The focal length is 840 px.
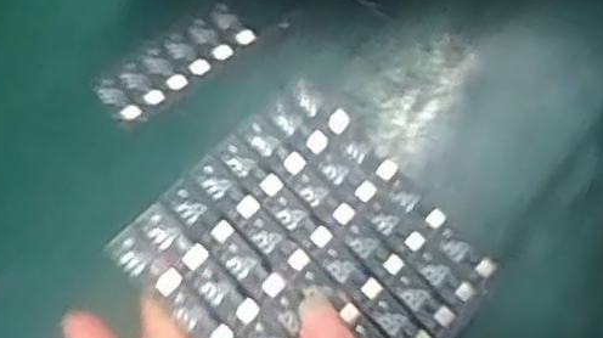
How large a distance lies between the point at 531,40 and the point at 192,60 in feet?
0.49

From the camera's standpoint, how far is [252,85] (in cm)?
37.7

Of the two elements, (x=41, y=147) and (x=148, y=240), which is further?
(x=41, y=147)

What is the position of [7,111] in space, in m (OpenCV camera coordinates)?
(-0.130, -0.026, 0.374)

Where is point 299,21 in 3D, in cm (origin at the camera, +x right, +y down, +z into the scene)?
(-0.1, -6.7, 37.6)

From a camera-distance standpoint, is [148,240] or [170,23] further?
[170,23]

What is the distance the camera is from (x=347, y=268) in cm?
29.7

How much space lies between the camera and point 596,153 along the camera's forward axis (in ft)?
1.18

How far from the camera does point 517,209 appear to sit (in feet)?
1.19

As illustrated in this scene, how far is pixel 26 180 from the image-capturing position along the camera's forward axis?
0.37 meters

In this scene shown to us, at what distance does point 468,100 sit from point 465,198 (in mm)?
43

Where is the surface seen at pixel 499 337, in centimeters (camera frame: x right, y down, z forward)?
(8.3, 7.0, 35.7)

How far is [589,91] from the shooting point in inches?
14.32

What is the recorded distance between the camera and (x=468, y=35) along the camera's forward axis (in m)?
0.37

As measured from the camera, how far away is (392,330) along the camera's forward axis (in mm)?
294

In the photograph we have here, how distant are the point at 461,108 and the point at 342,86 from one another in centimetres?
5.3

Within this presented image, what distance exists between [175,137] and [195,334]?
119mm

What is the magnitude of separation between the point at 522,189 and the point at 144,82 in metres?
0.17

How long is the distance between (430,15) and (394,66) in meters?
0.03

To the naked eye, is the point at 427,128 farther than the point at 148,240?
Yes

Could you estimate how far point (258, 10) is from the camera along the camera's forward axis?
376 mm
